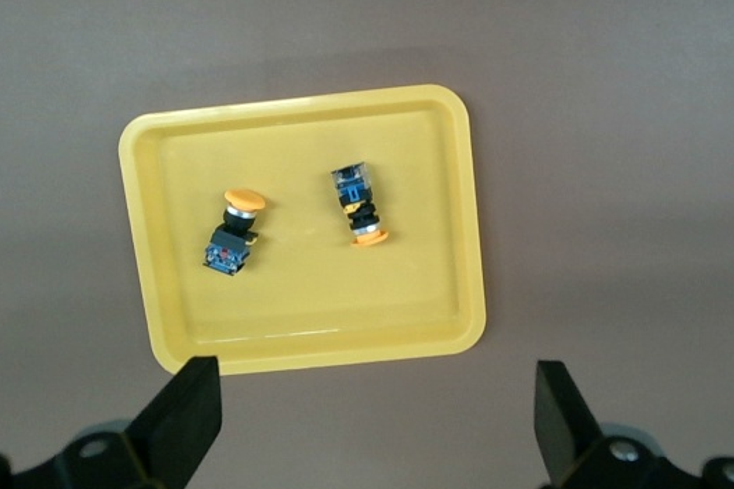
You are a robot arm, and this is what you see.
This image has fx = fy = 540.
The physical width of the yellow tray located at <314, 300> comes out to 331 millimetres.
